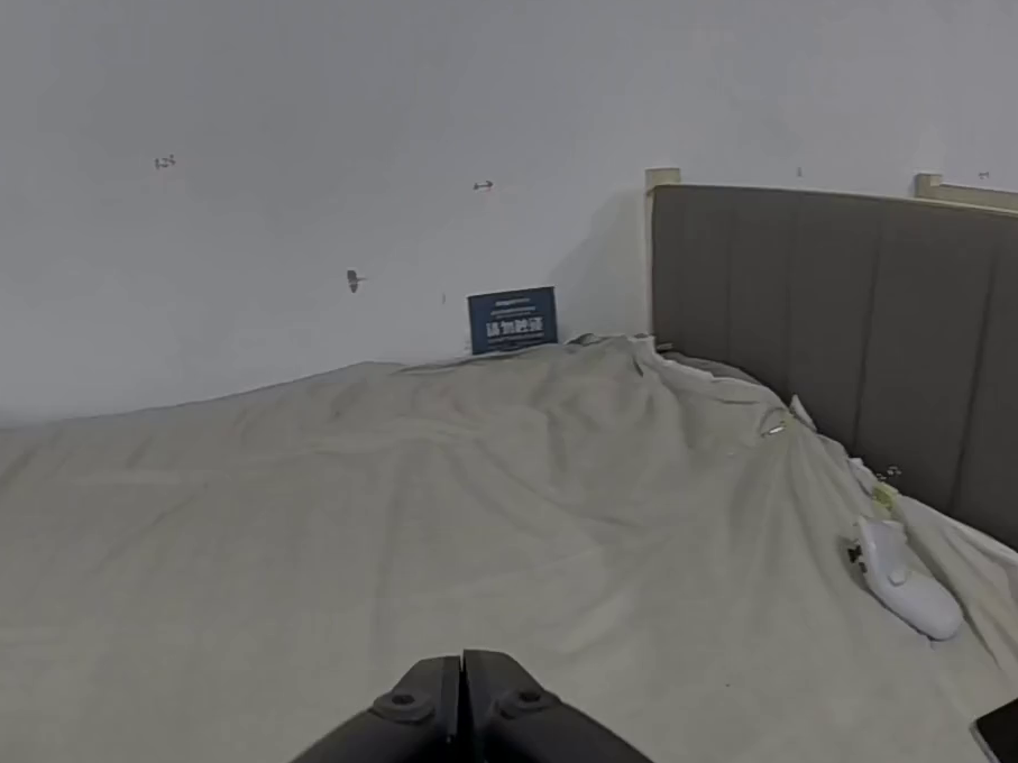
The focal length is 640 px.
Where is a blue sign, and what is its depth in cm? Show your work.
Pixel: (506, 320)
Opposite edges: (470, 325), (556, 315)
Span in the image = √((556 - 470)² + (325 - 315)²) = 87 px
Actual span ≈ 17.6 cm
Distance = focal length · actual span / span in the image = 640 · 17.6 / 87 = 129.5 cm
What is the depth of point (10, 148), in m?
1.00
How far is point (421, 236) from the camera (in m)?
1.20
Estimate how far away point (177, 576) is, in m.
0.57
